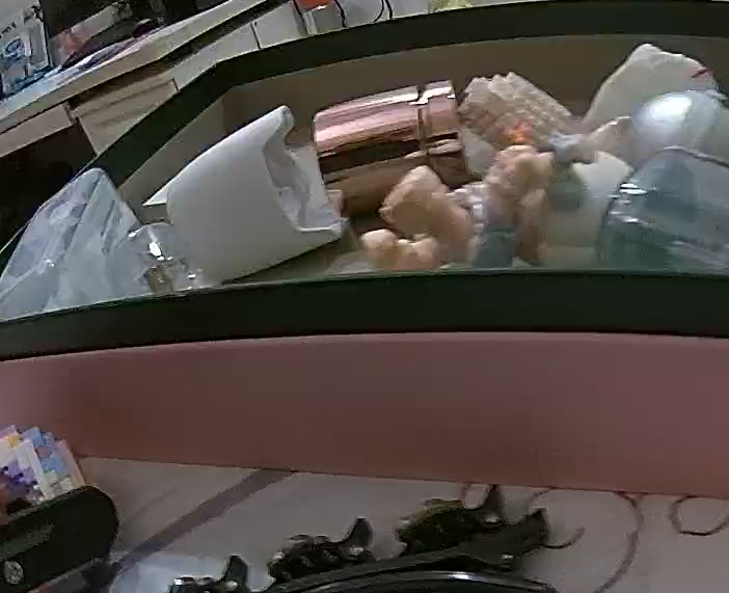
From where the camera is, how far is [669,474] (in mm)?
119

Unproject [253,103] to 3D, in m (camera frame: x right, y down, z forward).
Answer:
(-0.067, -0.115, 0.363)

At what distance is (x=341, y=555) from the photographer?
132 mm

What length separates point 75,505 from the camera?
0.488ft

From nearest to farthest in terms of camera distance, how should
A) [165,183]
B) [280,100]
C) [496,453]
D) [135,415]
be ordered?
[496,453], [135,415], [165,183], [280,100]

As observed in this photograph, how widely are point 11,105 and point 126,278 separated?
1.659 m

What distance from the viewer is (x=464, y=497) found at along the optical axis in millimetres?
140

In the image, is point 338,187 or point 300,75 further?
point 300,75

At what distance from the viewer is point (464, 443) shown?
13.5 centimetres

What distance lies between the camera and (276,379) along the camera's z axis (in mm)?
140

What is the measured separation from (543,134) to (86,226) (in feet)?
0.523

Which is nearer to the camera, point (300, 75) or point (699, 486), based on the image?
point (699, 486)

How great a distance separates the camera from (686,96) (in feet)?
0.579

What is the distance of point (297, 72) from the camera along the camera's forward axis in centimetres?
34.5

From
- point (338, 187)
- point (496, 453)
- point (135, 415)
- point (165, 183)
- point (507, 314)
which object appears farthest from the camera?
point (165, 183)

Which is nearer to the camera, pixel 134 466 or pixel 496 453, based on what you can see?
pixel 496 453

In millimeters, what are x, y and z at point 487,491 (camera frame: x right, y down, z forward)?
(28, 44, 139)

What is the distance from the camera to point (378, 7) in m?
1.384

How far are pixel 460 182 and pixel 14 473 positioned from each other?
169 mm

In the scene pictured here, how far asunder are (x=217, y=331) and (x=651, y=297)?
0.088 m

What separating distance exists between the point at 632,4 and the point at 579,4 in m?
0.025

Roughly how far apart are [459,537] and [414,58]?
0.261 m

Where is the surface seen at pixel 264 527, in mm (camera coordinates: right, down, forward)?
(-27, 56, 154)
